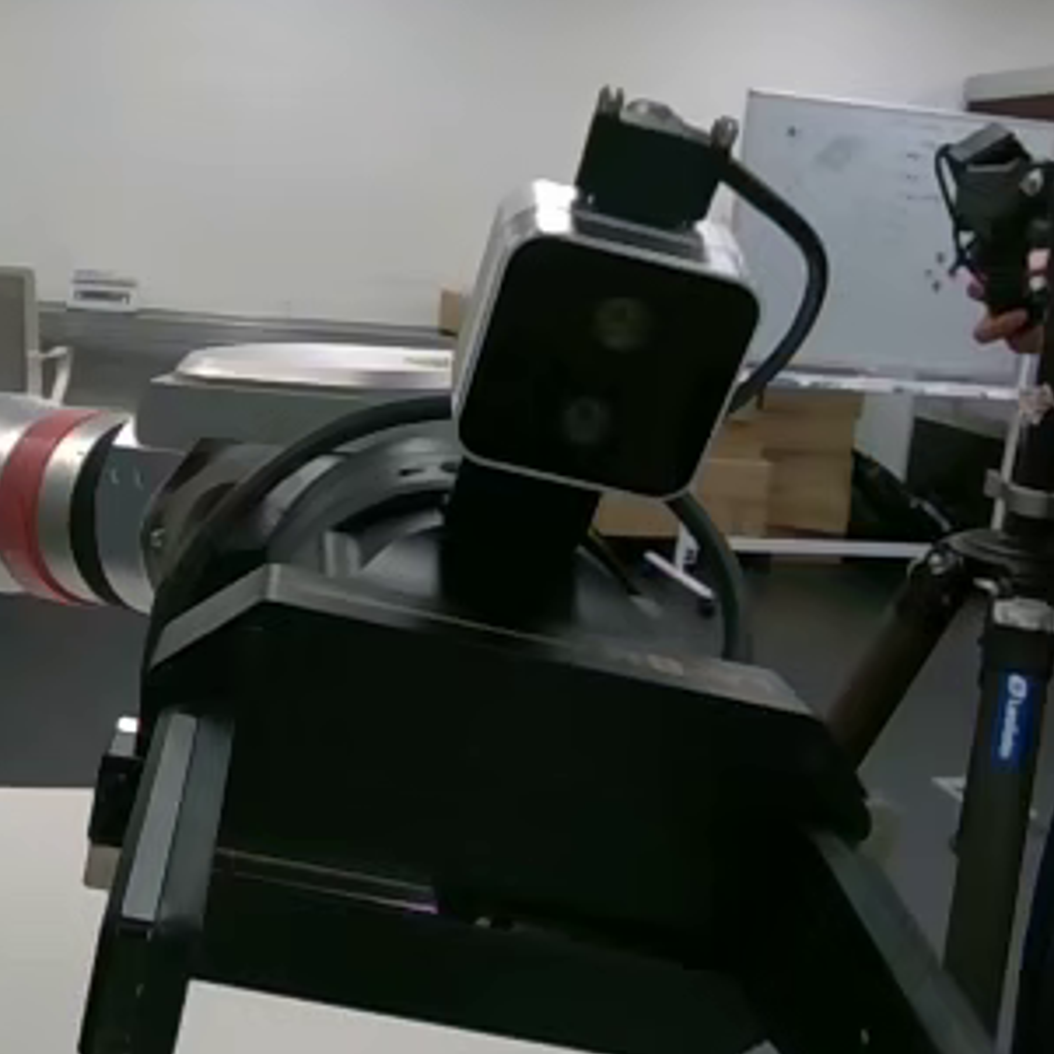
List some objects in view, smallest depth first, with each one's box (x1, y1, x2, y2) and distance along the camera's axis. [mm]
cardboard box: [746, 389, 861, 455], 4988 mm
cardboard box: [767, 448, 851, 536], 5045 mm

